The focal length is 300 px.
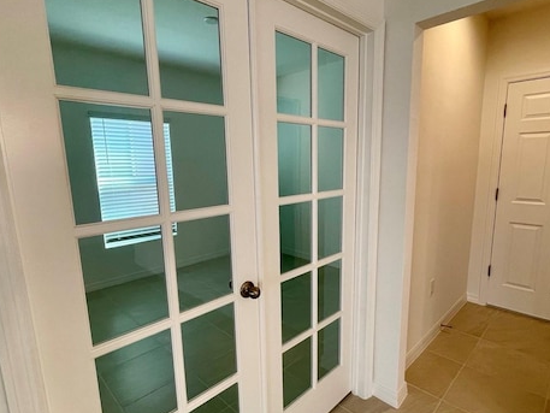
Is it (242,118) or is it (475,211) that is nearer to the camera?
(242,118)

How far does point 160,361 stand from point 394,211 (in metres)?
1.26

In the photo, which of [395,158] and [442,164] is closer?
[395,158]

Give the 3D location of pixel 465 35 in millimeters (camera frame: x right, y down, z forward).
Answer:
(1402, -1248, 2169)

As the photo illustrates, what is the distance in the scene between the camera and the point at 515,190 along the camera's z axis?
8.32ft

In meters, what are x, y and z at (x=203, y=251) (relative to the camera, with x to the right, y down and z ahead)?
(-0.26, 0.17, 1.10)

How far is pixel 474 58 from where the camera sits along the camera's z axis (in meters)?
2.38

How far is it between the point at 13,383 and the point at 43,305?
0.56 feet

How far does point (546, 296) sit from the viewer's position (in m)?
2.46

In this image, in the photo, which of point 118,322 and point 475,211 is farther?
point 475,211

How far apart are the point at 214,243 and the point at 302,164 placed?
54cm

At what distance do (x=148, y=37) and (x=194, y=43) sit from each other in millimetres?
160

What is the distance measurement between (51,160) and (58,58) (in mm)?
247

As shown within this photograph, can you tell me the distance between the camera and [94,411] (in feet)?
2.75

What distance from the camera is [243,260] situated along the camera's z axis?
1145 millimetres

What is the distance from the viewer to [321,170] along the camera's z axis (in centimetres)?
142

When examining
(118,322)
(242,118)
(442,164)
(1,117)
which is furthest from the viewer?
(442,164)

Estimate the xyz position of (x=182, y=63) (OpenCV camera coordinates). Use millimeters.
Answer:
(-293, -455, 977)

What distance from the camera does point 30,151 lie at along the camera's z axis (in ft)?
2.31

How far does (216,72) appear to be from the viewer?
1.03 m

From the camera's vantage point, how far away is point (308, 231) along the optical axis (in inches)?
55.5

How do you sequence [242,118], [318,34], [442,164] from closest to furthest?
[242,118] → [318,34] → [442,164]

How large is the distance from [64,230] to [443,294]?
2641 millimetres
